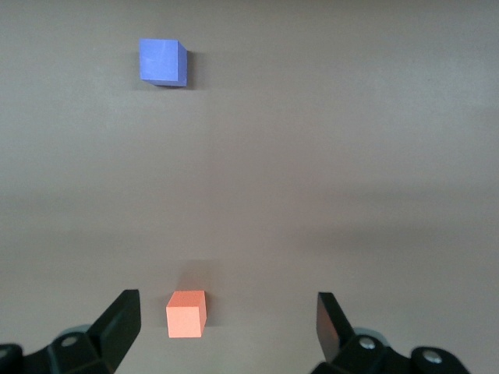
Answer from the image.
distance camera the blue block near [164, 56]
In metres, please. 0.461m.
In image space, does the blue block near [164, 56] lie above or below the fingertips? Above.
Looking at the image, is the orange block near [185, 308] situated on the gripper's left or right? Left.
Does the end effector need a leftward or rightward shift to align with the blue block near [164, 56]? Left.
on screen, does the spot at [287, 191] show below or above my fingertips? Above.
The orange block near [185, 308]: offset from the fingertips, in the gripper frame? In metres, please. Left by 0.105m / down by 0.201m / forward by 0.362m.
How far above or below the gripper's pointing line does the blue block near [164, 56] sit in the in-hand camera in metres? Up by 0.226m.
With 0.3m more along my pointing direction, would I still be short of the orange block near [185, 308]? Yep.
